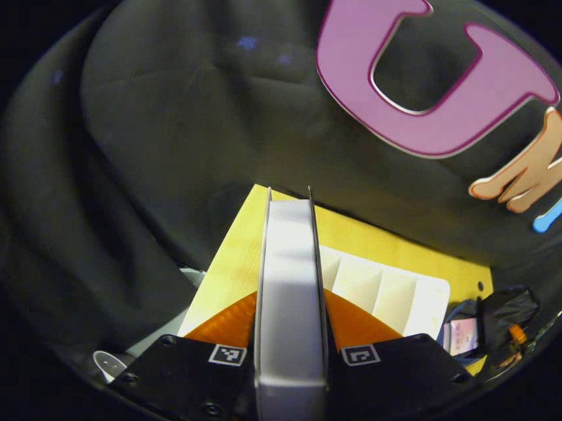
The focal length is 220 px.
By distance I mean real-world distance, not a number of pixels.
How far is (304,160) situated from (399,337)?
14.44 inches

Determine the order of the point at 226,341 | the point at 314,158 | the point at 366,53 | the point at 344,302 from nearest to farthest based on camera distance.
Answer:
the point at 226,341
the point at 344,302
the point at 366,53
the point at 314,158

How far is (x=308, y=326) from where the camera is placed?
9.5 cm

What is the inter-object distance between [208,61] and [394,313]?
0.565 metres

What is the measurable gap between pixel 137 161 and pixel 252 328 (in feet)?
1.275

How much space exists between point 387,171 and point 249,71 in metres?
0.293

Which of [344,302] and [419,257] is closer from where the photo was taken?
[344,302]

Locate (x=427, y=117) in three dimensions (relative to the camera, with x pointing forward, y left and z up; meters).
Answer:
(0.205, -0.192, 0.140)

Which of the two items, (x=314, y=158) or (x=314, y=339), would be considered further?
(x=314, y=158)

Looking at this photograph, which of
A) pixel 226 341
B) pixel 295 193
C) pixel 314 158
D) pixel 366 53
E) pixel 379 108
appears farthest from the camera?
pixel 295 193

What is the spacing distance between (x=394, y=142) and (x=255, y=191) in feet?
1.133

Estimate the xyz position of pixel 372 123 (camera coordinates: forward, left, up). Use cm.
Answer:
(25.8, -12.9, 14.2)

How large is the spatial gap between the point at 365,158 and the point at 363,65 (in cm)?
18.2

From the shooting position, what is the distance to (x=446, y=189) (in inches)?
12.26

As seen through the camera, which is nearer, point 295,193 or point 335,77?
point 335,77

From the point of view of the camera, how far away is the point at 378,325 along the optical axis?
0.086 m

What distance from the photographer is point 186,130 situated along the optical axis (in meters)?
0.311

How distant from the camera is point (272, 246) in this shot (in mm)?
141

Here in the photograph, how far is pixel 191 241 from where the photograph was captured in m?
0.563

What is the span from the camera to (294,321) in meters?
0.098

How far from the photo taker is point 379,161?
0.324 m

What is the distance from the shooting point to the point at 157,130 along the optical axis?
29.1 cm

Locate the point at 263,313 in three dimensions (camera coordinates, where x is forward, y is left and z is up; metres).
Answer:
(0.103, 0.010, -0.064)
